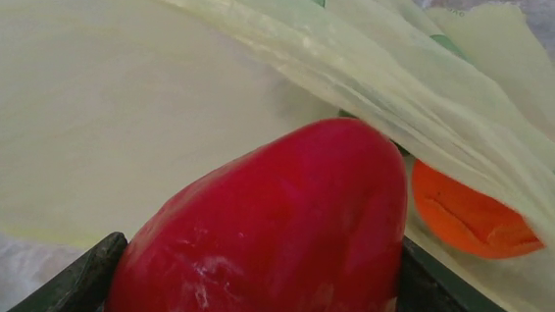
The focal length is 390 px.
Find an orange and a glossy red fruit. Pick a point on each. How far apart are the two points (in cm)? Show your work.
Orange: at (471, 221), depth ~ 19.2 cm
Glossy red fruit: at (275, 252), depth ~ 6.5 cm
Gap in the image plane ~ 11.3 cm
Depth gap = 19.2 - 6.5 = 12.7 cm
Straight-line distance = sqrt(gap in the image plane**2 + depth gap**2) = sqrt(11.3**2 + 12.7**2) = 17.0 cm
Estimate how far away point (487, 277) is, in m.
0.216
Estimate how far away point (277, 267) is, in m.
0.064
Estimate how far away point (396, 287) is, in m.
0.079
